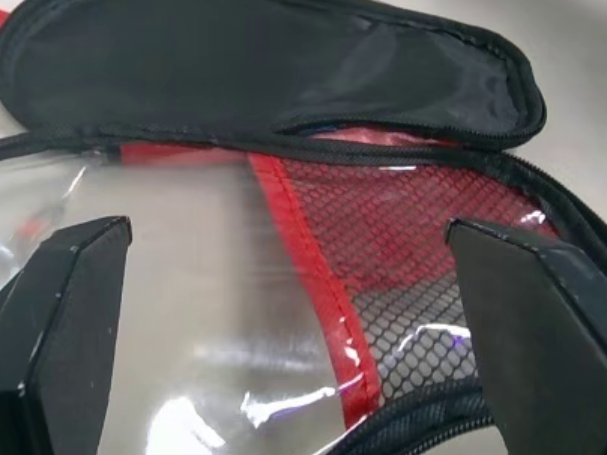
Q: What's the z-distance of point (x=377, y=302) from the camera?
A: around 17.6cm
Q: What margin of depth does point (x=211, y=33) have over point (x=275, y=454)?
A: around 13.9cm
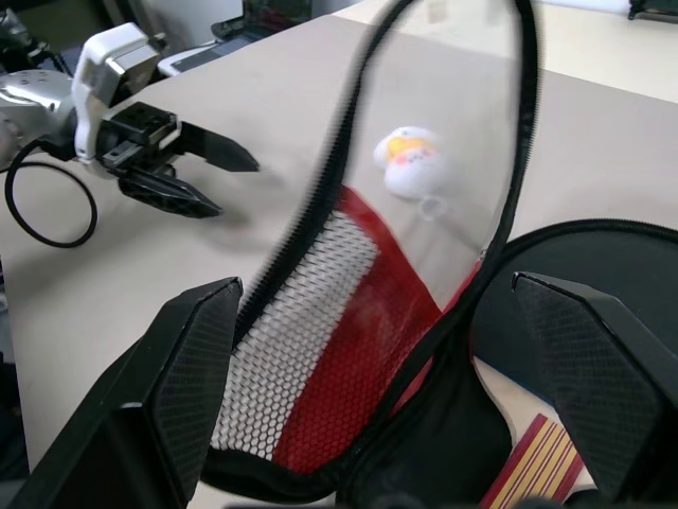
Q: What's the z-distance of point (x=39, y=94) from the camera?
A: around 32.1cm
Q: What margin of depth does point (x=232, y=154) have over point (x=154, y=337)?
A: around 28.4cm
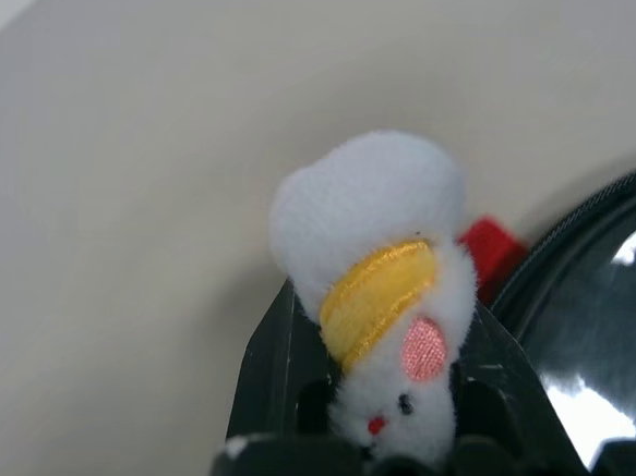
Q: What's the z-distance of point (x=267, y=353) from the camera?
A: around 6.4cm
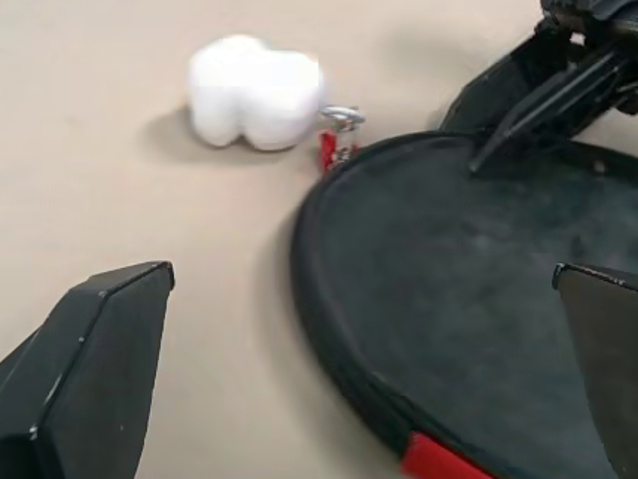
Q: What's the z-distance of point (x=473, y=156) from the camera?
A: around 25.3cm
